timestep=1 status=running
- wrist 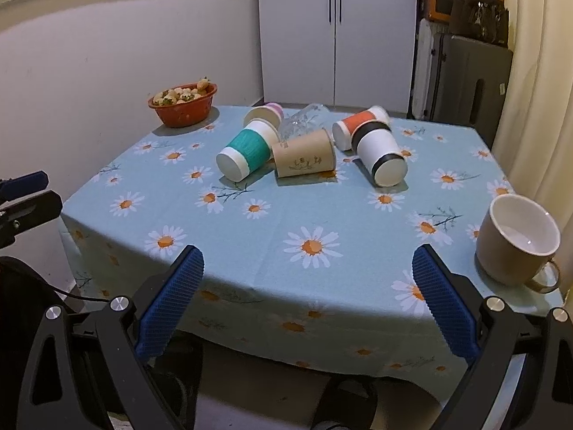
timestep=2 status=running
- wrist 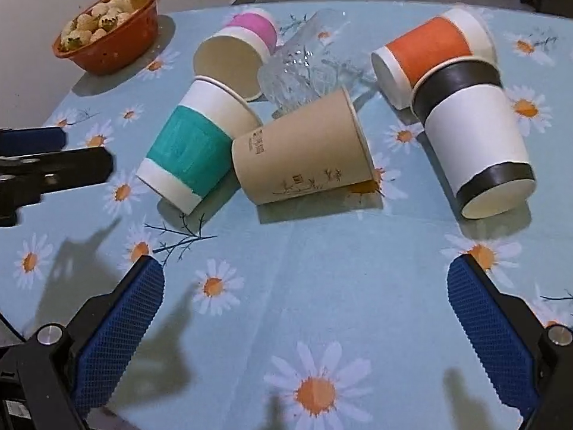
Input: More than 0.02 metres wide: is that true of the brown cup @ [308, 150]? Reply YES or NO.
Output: YES.
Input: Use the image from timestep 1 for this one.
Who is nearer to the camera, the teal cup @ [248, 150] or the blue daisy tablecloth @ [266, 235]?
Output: The blue daisy tablecloth.
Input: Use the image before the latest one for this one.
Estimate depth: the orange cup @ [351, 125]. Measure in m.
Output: 0.461 metres.
